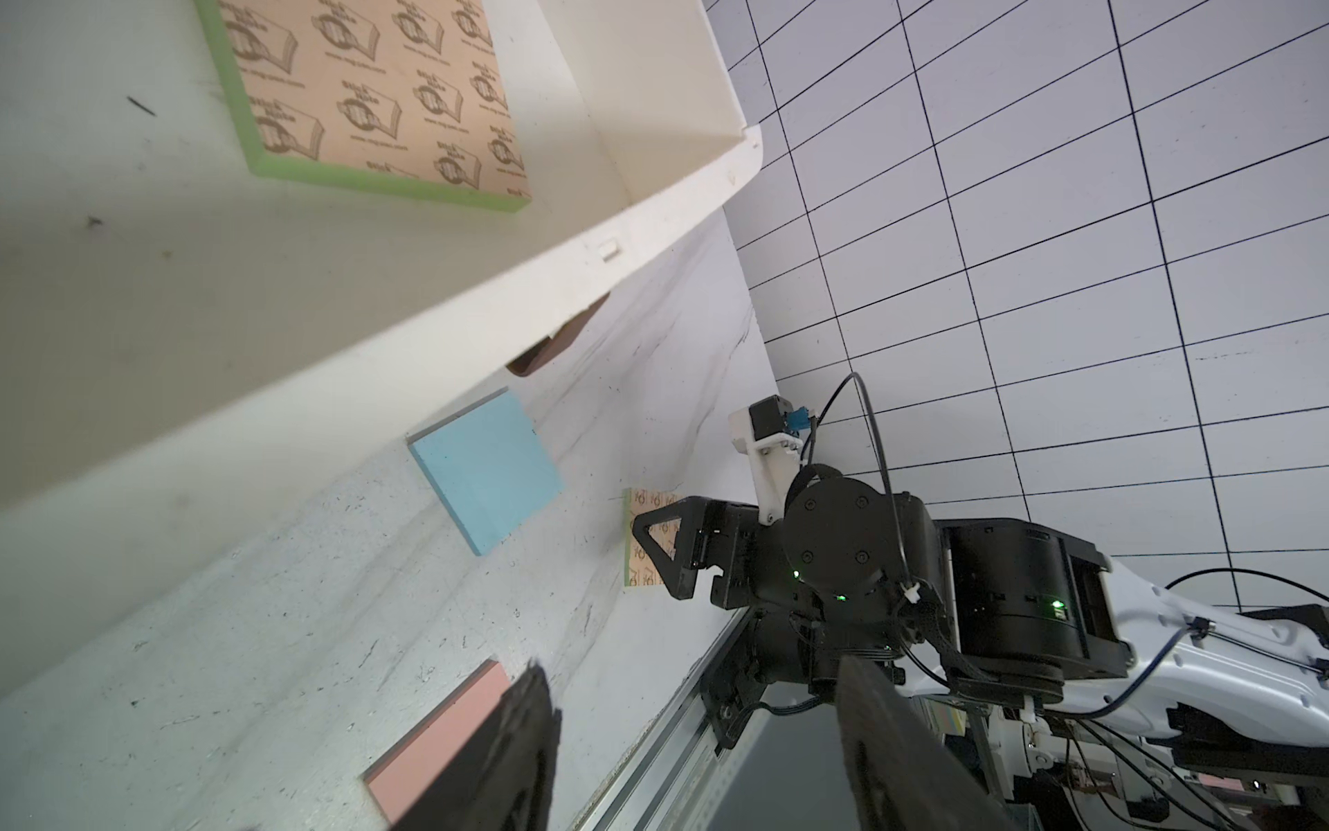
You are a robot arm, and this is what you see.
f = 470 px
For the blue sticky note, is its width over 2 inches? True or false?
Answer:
True.
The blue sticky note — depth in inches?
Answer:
Around 12 inches.
